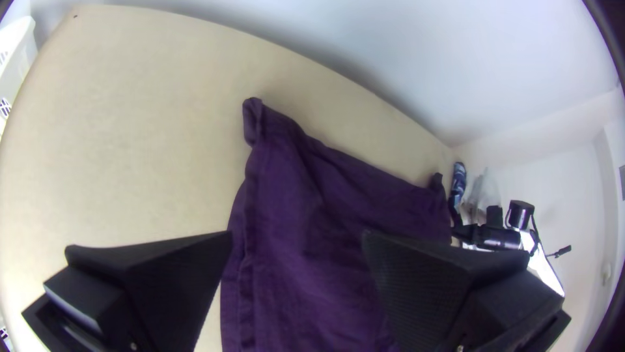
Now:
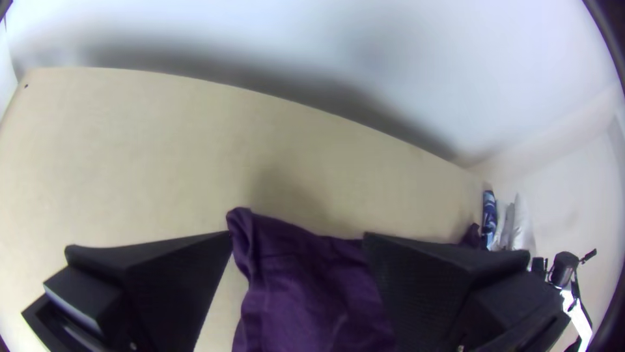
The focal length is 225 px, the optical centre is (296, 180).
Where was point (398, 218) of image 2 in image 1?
[367, 147]
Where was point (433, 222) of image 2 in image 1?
[400, 163]
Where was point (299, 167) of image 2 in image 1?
[292, 92]
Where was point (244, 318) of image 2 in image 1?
[246, 180]
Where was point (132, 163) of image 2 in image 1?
[176, 70]
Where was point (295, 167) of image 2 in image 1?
[289, 91]
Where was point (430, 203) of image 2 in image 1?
[397, 148]
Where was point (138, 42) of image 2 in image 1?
[164, 0]
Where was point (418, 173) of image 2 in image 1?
[388, 122]
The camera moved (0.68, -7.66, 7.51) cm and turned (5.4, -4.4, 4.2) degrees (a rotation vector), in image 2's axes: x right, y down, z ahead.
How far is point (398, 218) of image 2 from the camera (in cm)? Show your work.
Same point in image 1: (367, 147)
Lens distortion: too large to triangulate
Depth by eye ≈ 26.4 cm
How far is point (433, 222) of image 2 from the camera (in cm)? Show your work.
Same point in image 1: (400, 163)
Lens distortion: too large to triangulate
Depth by eye ≈ 30.5 cm
